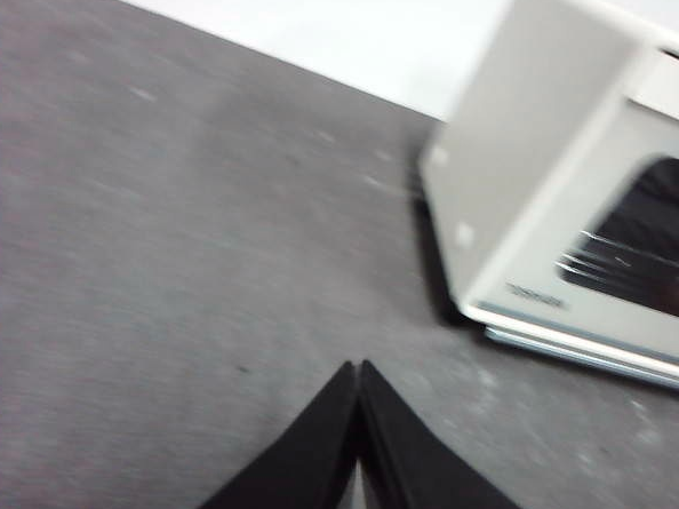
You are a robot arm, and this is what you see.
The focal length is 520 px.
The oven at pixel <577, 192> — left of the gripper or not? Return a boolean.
false
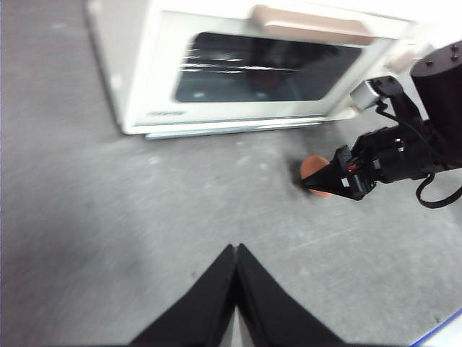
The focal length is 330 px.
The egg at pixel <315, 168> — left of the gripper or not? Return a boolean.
false
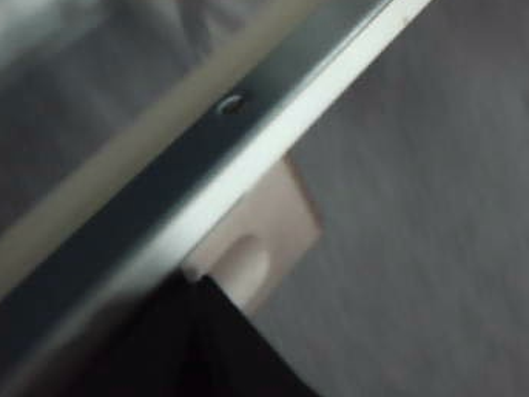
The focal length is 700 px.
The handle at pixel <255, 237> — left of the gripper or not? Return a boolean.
false
